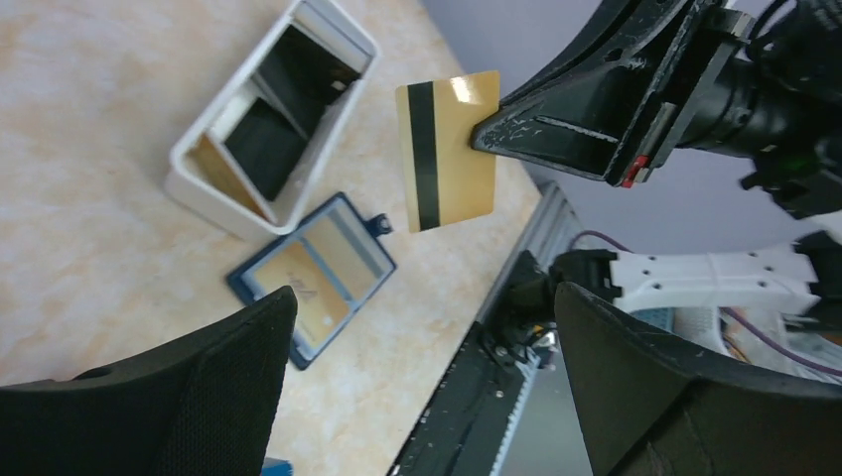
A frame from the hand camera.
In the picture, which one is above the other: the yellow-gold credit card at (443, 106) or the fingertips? the yellow-gold credit card at (443, 106)
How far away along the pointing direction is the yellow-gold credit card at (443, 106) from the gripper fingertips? 0.102 m
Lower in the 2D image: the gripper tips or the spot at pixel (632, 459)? the spot at pixel (632, 459)
